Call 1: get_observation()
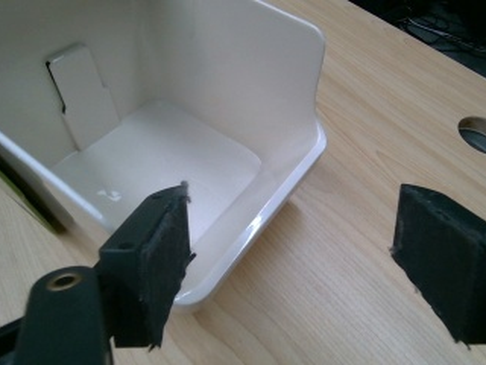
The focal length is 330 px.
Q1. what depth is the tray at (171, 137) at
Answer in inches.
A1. approx. 10.5 inches

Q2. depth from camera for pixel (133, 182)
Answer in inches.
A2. approx. 9.4 inches

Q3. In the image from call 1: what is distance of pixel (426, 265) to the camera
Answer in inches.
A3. approx. 3.2 inches

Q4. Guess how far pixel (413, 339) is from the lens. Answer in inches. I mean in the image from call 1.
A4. approx. 7.3 inches

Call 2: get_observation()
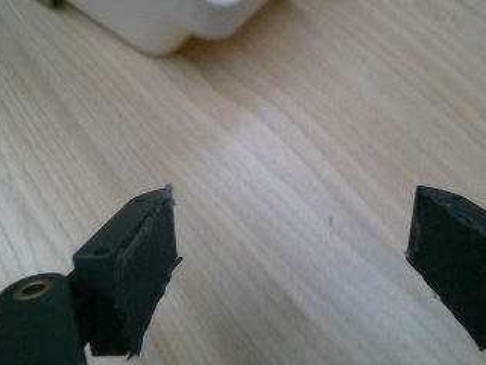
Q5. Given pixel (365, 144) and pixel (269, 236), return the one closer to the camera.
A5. pixel (269, 236)

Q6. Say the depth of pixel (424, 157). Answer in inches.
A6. approx. 7.3 inches

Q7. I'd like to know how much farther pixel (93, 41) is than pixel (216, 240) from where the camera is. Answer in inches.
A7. approx. 1.7 inches

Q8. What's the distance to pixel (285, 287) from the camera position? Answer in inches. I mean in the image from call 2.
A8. approx. 5.7 inches

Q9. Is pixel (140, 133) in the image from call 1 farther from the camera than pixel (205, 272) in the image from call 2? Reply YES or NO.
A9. YES

